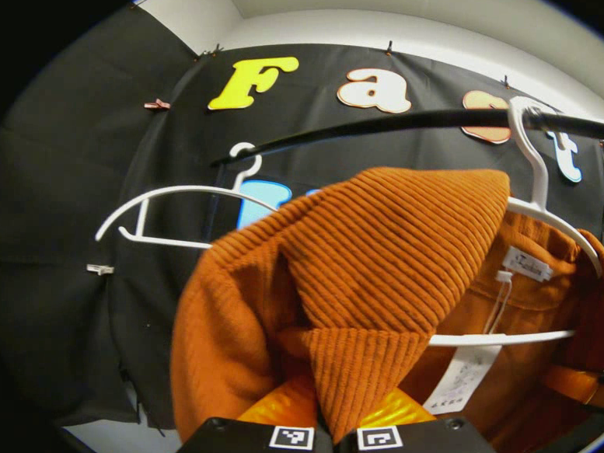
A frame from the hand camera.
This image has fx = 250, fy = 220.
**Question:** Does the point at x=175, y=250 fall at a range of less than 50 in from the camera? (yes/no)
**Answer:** yes

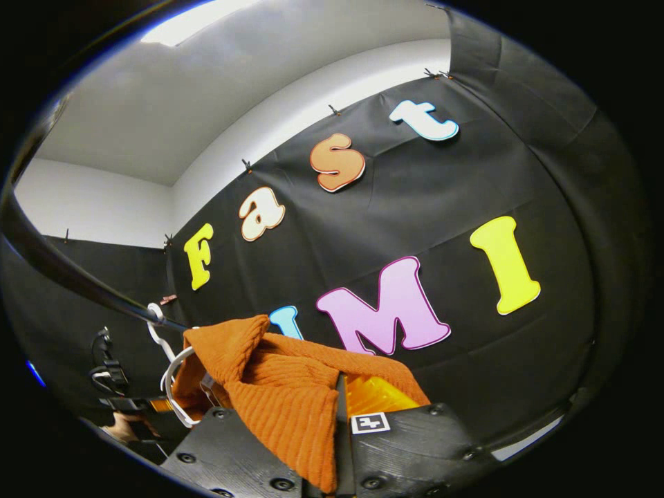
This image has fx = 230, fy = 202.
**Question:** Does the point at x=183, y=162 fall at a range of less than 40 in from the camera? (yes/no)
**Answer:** no

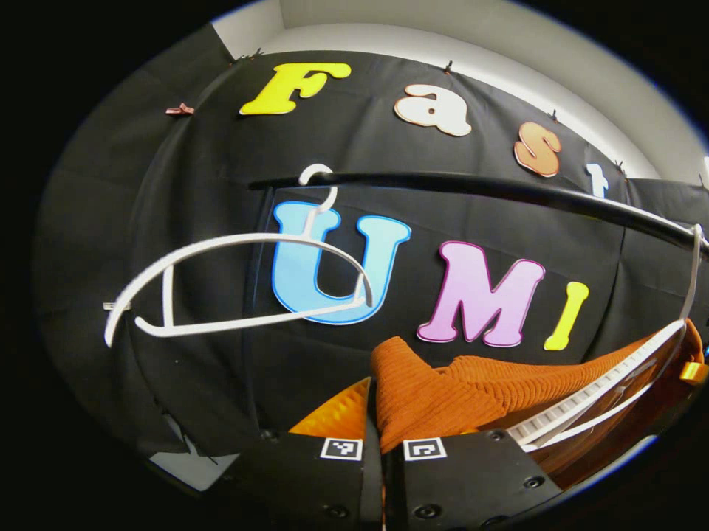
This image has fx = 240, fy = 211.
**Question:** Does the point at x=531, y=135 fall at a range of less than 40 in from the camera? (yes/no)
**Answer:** yes

